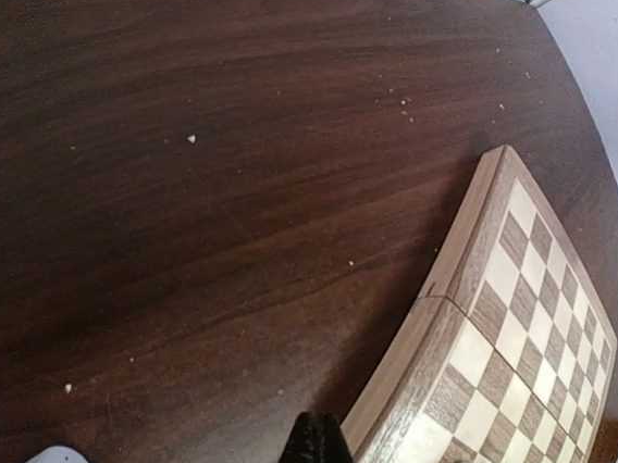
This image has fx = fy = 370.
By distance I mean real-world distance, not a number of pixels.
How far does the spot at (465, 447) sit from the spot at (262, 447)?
11.4 centimetres

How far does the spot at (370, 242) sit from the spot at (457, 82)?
17.5 centimetres

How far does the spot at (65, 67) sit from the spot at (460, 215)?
24.5 centimetres

